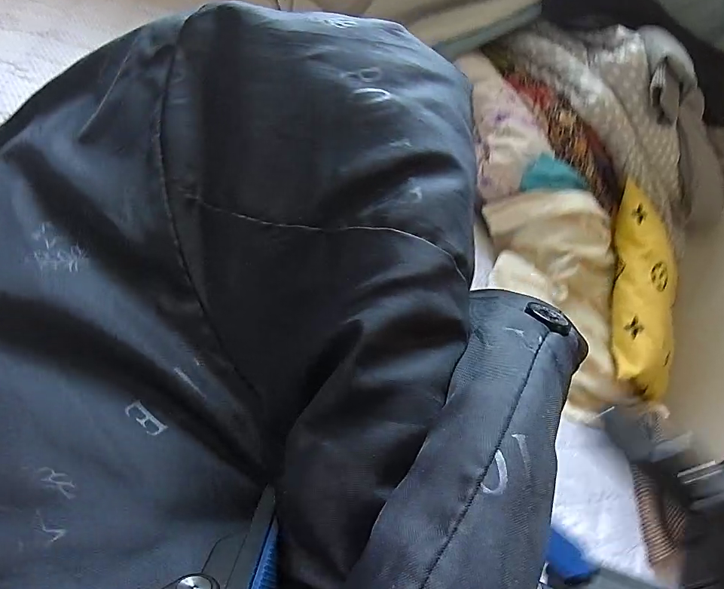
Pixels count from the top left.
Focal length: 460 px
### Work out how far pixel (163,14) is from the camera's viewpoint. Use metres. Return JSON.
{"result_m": 0.482}

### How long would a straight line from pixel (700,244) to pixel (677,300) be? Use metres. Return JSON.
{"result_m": 0.141}

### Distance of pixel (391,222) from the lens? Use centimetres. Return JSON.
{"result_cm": 11.3}

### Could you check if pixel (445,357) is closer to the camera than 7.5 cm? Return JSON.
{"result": false}

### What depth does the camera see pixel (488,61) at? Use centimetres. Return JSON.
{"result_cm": 69.8}

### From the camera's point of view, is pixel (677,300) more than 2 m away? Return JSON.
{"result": false}

